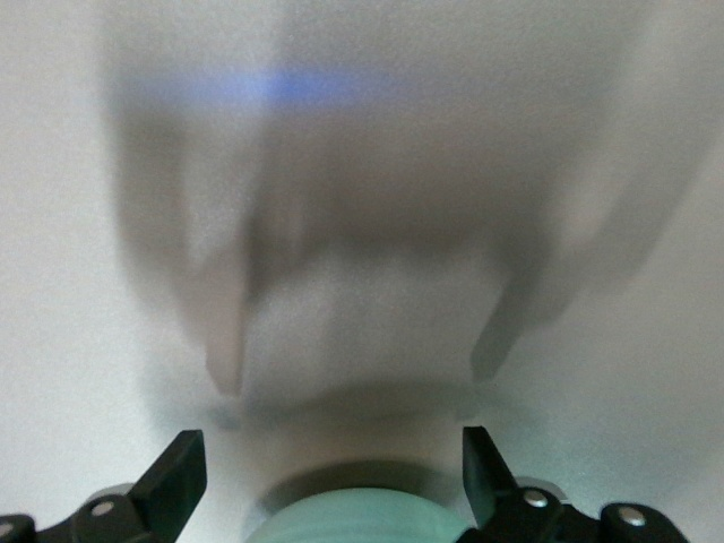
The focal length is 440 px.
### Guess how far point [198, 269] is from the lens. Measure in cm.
Roughly 13.0 cm

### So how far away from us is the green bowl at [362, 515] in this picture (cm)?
Roughly 16.0 cm

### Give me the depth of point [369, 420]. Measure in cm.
Roughly 16.7 cm

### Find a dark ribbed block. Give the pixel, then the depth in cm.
Dark ribbed block not found

